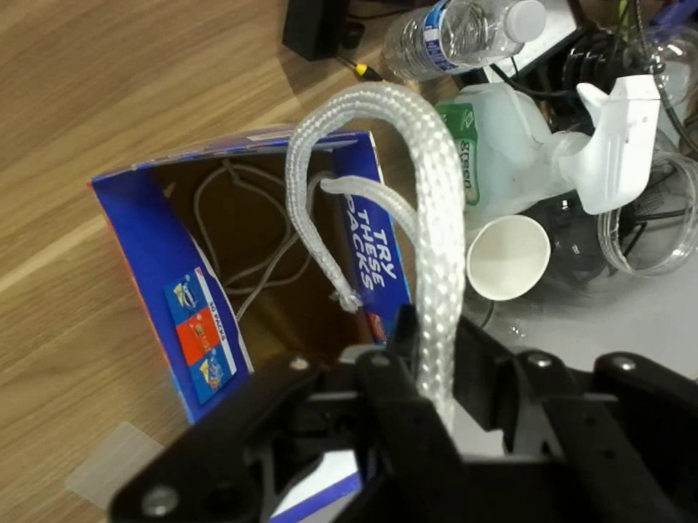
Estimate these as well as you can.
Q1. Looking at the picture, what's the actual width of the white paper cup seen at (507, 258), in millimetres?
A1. Approx. 80 mm

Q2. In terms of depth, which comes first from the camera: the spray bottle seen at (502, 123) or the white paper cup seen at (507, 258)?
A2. The spray bottle

